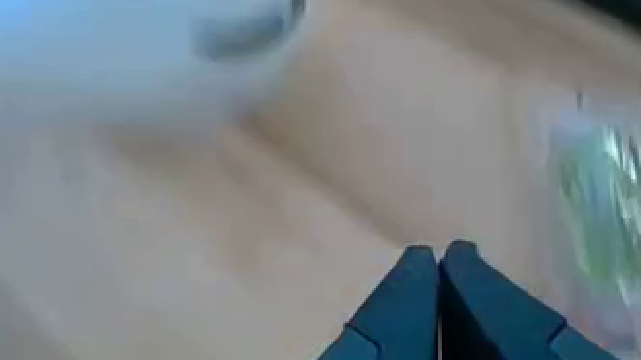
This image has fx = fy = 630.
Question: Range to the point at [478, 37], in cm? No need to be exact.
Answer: 20

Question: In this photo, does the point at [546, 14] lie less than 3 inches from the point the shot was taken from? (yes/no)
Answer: No

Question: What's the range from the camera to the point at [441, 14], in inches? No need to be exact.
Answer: 8

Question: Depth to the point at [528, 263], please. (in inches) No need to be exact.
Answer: 7

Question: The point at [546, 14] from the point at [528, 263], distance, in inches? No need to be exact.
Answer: 3

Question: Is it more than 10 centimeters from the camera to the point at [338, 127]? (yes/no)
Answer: Yes

